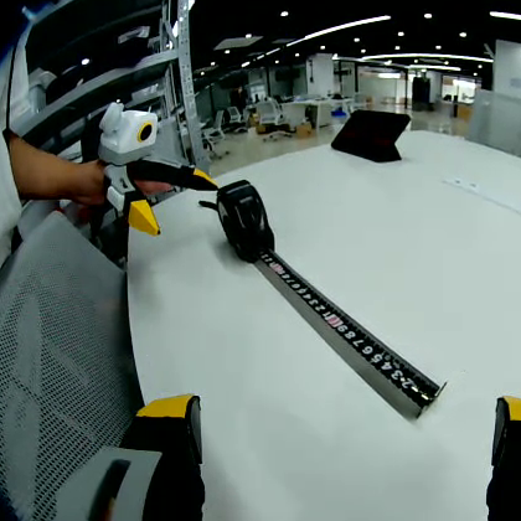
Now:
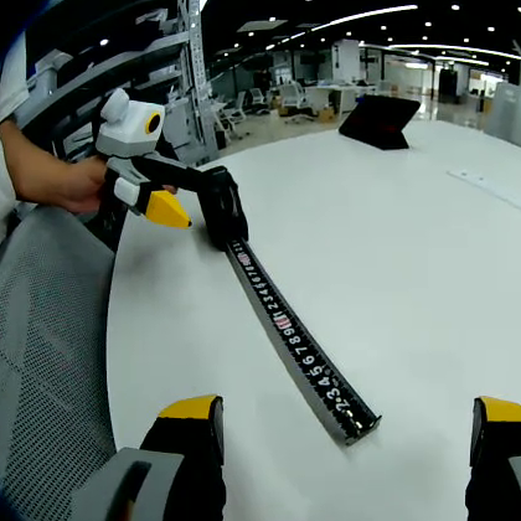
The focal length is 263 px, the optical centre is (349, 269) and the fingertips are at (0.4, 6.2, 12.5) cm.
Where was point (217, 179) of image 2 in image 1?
[242, 193]
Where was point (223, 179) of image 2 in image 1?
[249, 193]
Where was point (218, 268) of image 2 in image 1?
[250, 279]
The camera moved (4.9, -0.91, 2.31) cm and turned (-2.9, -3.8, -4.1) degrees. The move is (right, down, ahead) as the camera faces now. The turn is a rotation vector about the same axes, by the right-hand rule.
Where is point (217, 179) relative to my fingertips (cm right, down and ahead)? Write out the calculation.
Same point in image 1: (242, 193)
Lens distortion: too large to triangulate
Depth by eye ≈ 24.9 cm
Right of the camera ≈ -14.3 cm
Down from the camera ≈ -9.8 cm
From the fingertips = (right, down, depth) - fingertips = (-14.3, -9.8, 24.9) - (0.4, 6.2, 12.5) = (-14.7, -16.0, 12.4) cm
Between the fingers? no
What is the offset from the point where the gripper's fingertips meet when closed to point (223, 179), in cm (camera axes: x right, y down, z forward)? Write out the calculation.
Same point in image 1: (249, 193)
Lens distortion: too large to triangulate
Depth by eye ≈ 25.2 cm
Right of the camera ≈ -13.7 cm
Down from the camera ≈ -9.8 cm
From the fingertips = (right, down, depth) - fingertips = (-13.7, -9.8, 25.2) - (0.4, 6.2, 12.5) = (-14.1, -16.0, 12.7) cm
Between the fingers? no
